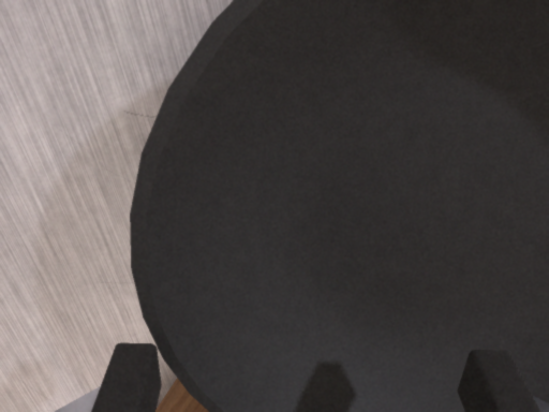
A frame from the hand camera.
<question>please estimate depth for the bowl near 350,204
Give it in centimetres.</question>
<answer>The z-distance from the camera to the bowl near 350,204 is 12.3 centimetres.</answer>
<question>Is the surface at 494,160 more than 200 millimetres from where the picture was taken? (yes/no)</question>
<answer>no</answer>
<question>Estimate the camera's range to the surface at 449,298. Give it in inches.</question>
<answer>The depth of the surface at 449,298 is 5.5 inches.</answer>
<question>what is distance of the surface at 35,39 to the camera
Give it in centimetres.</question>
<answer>The surface at 35,39 is at a depth of 10.6 centimetres.</answer>
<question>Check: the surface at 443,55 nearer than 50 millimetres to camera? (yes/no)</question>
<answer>no</answer>
